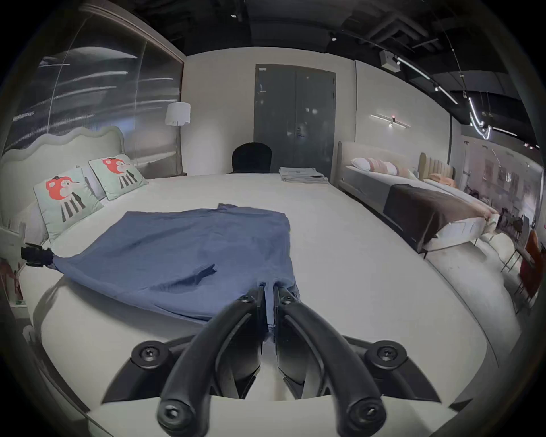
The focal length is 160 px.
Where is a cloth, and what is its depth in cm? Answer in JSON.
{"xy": [310, 175], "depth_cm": 101.7}
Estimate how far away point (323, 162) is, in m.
2.76
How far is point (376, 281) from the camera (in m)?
0.26
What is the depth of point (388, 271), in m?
0.28
